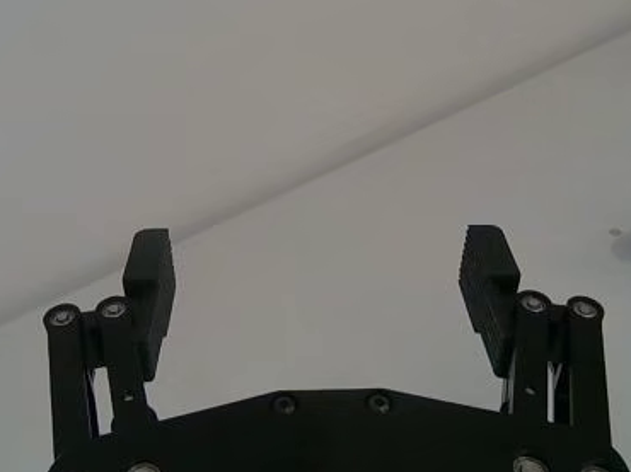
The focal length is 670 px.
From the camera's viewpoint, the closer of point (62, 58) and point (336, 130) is point (62, 58).
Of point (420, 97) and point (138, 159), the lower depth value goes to point (138, 159).
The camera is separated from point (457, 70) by 51.0 centimeters.
